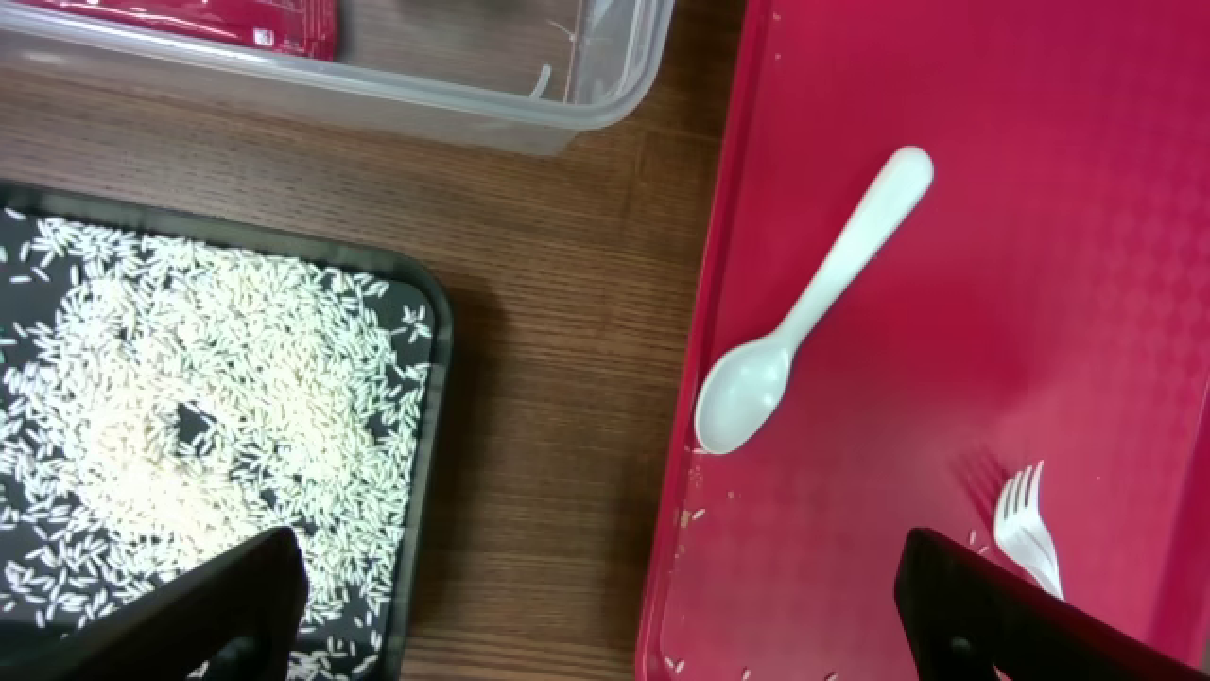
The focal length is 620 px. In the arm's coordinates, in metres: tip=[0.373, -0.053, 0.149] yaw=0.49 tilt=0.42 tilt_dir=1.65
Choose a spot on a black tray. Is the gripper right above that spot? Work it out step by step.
Black tray: at (31, 199)
Where the gripper would land: (534, 396)
Error right in the image ≈ -0.174 m
Error up in the image ≈ 0.073 m
Image right, in the arm's axes = (cos(yaw), sin(yaw)) = (cos(0.49), sin(0.49)) = (0.882, 0.471)
Image up, in the arm's axes = (-sin(yaw), cos(yaw)) = (-0.471, 0.882)
Move = error right × image right + error up × image up = -0.174 × (0.882, 0.471) + 0.073 × (-0.471, 0.882) = (-0.188, -0.018) m
New position = tip + move = (0.373, -0.053) + (-0.188, -0.018) = (0.185, -0.071) m
Length of the move = √((-0.188)² + (-0.018)²) = 0.189 m
Lined up (within 0.02 m)? 0.189 ≥ 0.02, so no
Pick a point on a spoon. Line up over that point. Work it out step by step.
Spoon: at (742, 394)
Where the gripper would land: (534, 396)
Error right in the image ≈ 0.087 m
Error up in the image ≈ 0.001 m
Image right, in the arm's axes = (cos(yaw), sin(yaw)) = (cos(0.49), sin(0.49)) = (0.882, 0.471)
Image up, in the arm's axes = (-sin(yaw), cos(yaw)) = (-0.471, 0.882)
Move = error right × image right + error up × image up = 0.087 × (0.882, 0.471) + 0.001 × (-0.471, 0.882) = (0.076, 0.042) m
New position = tip + move = (0.373, -0.053) + (0.076, 0.042) = (0.449, -0.011) m
Length of the move = √(0.076² + 0.042²) = 0.087 m
Already lined up (within 0.02 m)? 0.087 ≥ 0.02, so no
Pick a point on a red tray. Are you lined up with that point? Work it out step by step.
Red tray: at (1006, 350)
Where the gripper would land: (534, 396)
Error right in the image ≈ 0.223 m
Error up in the image ≈ 0.018 m
Image right, in the arm's axes = (cos(yaw), sin(yaw)) = (cos(0.49), sin(0.49)) = (0.882, 0.471)
Image up, in the arm's axes = (-sin(yaw), cos(yaw)) = (-0.471, 0.882)
Move = error right × image right + error up × image up = 0.223 × (0.882, 0.471) + 0.018 × (-0.471, 0.882) = (0.188, 0.121) m
New position = tip + move = (0.373, -0.053) + (0.188, 0.121) = (0.561, 0.068) m
Length of the move = √(0.188² + 0.121²) = 0.224 m
Lined up (within 0.02 m)? 0.224 ≥ 0.02, so no
